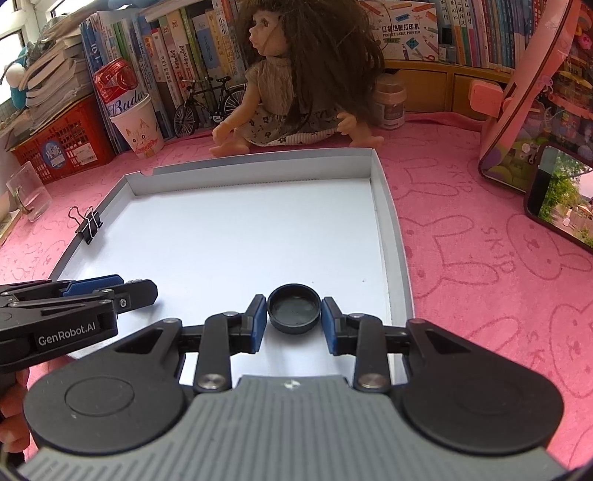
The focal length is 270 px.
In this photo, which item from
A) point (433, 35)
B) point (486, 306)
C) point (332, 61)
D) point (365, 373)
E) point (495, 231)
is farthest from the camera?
point (433, 35)

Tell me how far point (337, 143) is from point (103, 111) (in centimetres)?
45.0

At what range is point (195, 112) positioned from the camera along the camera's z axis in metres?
0.413

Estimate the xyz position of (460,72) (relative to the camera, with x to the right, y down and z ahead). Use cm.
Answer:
(25.0, -24.4, 30.4)

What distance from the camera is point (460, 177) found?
0.253 m

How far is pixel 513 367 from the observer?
1.92 inches

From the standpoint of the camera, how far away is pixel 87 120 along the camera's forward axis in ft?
1.264

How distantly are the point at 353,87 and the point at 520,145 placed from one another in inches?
7.59

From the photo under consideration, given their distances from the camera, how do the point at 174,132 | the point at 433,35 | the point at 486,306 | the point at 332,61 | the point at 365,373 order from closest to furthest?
1. the point at 365,373
2. the point at 486,306
3. the point at 332,61
4. the point at 433,35
5. the point at 174,132

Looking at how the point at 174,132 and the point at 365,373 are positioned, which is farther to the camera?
the point at 174,132

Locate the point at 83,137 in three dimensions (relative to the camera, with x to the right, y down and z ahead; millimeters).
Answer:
(-424, -198, 415)

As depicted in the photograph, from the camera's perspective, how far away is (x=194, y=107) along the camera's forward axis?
0.412m

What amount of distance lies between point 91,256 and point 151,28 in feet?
1.261

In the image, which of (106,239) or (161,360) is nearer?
(161,360)

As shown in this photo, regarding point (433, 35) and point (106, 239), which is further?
point (433, 35)

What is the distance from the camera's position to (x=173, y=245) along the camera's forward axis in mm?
239

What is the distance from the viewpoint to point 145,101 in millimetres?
358

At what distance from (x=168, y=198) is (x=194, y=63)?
0.871ft

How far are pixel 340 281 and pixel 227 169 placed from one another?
171 mm

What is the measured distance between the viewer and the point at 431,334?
77 millimetres

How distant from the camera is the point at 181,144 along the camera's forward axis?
1.372 ft

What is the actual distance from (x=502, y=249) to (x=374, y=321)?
17.3cm

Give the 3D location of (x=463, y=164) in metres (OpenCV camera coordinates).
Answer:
(0.196, -0.082, 0.269)
